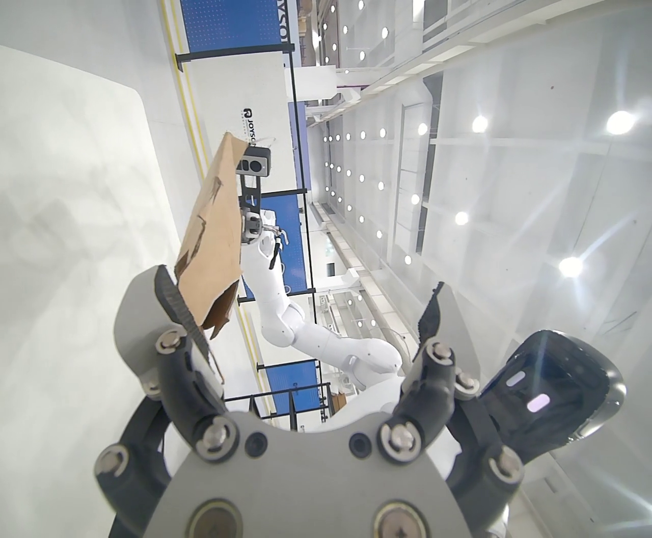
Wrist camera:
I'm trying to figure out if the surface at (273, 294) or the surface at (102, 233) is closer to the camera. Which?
surface at (102, 233)

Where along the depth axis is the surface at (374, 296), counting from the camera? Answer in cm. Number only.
651.9

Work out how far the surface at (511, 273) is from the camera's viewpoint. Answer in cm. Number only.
358.7

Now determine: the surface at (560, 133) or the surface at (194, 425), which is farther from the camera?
surface at (560, 133)

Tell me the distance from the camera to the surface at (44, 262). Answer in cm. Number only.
27.3

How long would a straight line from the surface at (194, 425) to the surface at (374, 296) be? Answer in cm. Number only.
670.5

